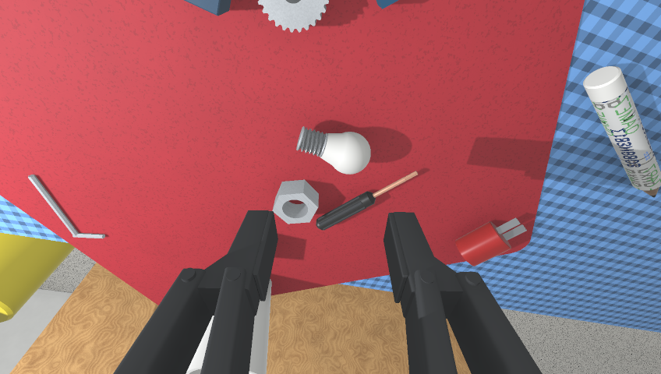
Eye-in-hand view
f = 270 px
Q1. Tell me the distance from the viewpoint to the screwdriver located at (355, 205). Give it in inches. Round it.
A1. About 9 in.

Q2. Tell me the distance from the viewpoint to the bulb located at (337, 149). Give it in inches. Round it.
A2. About 7 in.

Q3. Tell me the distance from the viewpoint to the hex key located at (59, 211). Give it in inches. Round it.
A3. About 9 in.

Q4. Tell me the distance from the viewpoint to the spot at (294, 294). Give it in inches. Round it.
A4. About 25 in.

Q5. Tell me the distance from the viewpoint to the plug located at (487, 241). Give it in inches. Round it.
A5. About 9 in.

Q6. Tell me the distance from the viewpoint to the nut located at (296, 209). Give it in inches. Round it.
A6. About 9 in.

